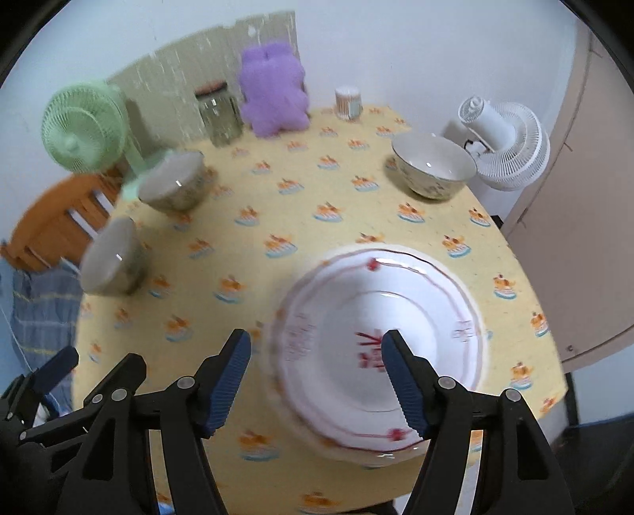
**Question:** Which one is more distant from the lens: the point at (356, 191) or the point at (501, 329)?
**Answer:** The point at (356, 191).

**Question:** How far away does the point at (396, 98) sit from the point where this was shot in cm? Roughly is fine. Spell it out.
**Answer:** Fifty-one centimetres.

**Question:** If I'm looking through this camera, how far away is the point at (345, 367) in cm? Roughly is fine. Spell it out.
**Answer:** Twenty centimetres.

